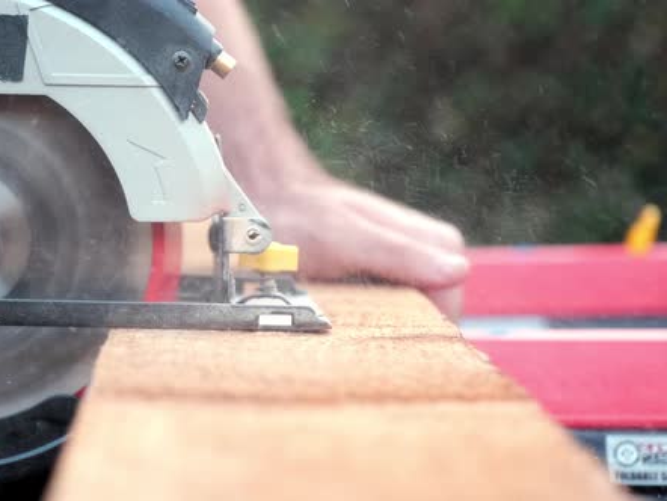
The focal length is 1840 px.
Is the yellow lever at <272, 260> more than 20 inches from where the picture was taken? yes
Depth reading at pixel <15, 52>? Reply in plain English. 35.2 inches.
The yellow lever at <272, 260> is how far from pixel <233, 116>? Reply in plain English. I'd say 11.8 inches.
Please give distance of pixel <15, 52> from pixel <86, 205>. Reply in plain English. Somewhere around 3.4 inches.
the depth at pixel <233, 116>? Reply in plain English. 48.7 inches or so.
